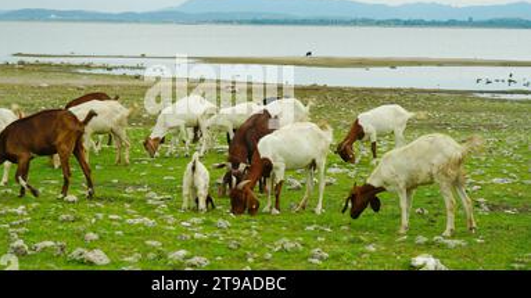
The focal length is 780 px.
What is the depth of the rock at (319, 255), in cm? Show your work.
Edges: (308, 257), (328, 257)
True size ≈ 33.8 cm
Size in the image = 328 − 308 = 20 px
Distance from the camera = focal length × true size ÷ size in the image = 780 × 33.8 ÷ 20 = 1318.2 cm
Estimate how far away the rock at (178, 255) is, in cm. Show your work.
Edges: (168, 257), (189, 253)
True size ≈ 34.8 cm
Size in the image = √((189 − 168)² + (257 − 253)²) = 21 px
Distance from the camera = focal length × true size ÷ size in the image = 780 × 34.8 ÷ 21 = 1292.6 cm
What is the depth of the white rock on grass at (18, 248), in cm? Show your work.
Edges: (9, 248), (28, 248)
True size ≈ 31.4 cm
Size in the image = 28 − 9 = 19 px
Distance from the camera = focal length × true size ÷ size in the image = 780 × 31.4 ÷ 19 = 1289.1 cm
